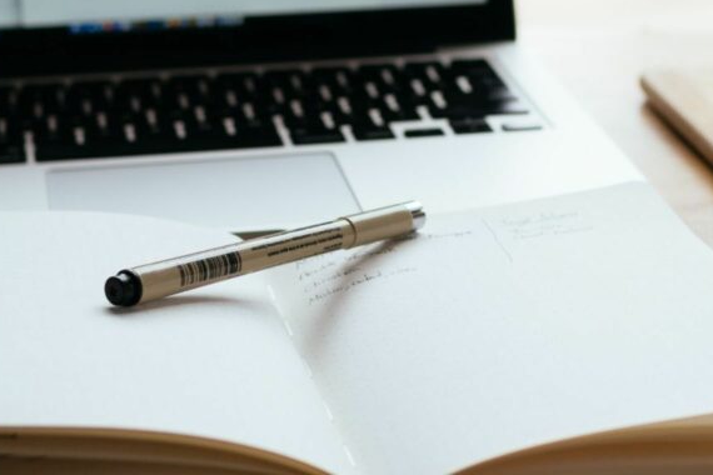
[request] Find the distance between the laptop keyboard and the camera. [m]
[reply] 0.878 m
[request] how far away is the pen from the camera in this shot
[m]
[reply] 0.709 m
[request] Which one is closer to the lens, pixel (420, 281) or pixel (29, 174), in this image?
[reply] pixel (420, 281)
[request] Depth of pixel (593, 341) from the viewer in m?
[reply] 0.672 m
